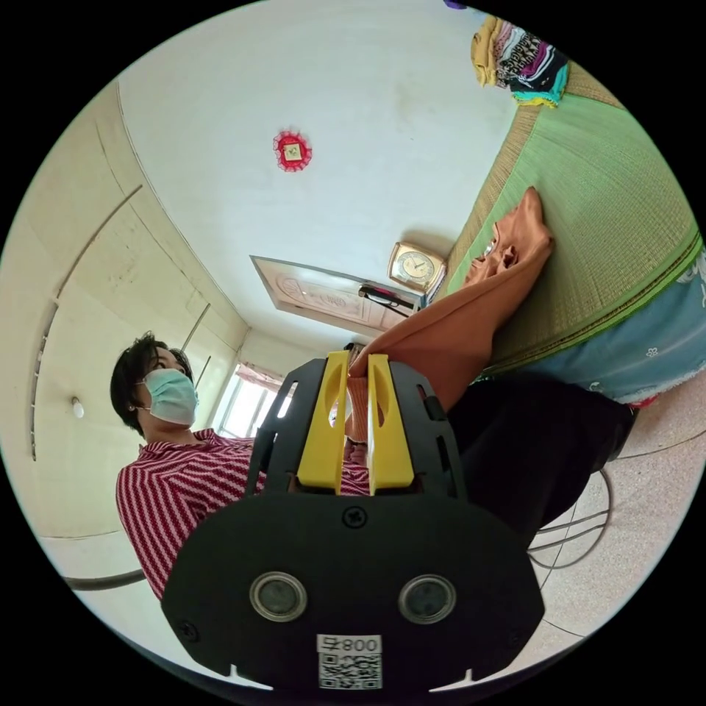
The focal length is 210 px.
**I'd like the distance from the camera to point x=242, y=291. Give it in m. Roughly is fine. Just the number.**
2.67

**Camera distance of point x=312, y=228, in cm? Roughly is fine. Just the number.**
139

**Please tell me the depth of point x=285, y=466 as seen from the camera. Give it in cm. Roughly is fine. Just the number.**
6

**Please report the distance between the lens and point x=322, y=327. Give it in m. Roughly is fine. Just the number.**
2.97

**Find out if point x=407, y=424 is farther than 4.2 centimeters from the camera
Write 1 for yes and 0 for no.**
1

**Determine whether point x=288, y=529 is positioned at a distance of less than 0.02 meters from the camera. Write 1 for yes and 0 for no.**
0

